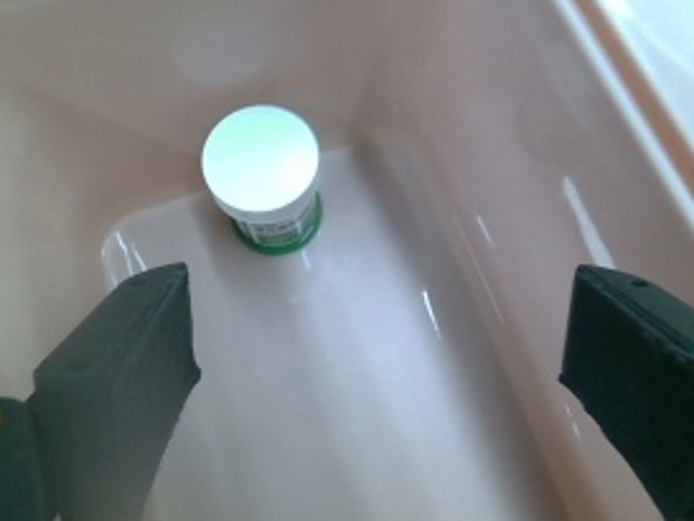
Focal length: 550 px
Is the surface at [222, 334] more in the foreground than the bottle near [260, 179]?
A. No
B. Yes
A
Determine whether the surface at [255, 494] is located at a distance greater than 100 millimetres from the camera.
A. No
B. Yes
B
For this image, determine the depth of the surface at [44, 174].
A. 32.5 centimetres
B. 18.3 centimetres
B
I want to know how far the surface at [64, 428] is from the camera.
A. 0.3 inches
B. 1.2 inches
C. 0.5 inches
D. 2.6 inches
D
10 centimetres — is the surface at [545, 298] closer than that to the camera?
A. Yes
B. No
B
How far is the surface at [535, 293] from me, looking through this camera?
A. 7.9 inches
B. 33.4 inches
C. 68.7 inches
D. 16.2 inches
A
